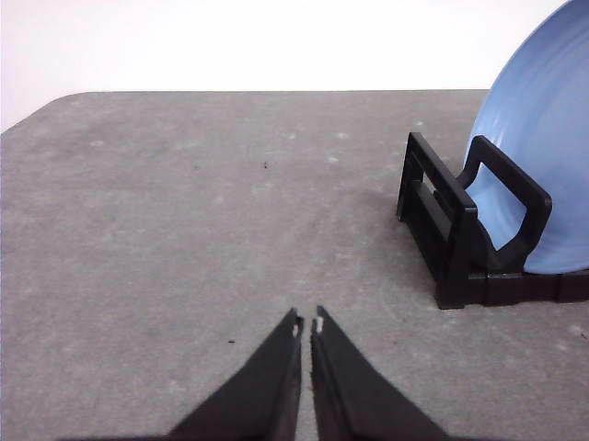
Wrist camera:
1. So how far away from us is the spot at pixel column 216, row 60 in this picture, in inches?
The camera is 26.2 in from the spot at pixel column 216, row 60.
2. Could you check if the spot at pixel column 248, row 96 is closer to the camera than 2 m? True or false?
True
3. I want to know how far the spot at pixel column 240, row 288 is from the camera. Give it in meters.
Looks like 0.297 m.
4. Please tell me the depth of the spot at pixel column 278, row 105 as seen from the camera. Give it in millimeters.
Roughly 639 mm from the viewpoint.
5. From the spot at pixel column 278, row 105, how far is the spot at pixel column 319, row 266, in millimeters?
Around 390 mm.
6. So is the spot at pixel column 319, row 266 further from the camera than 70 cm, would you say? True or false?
False
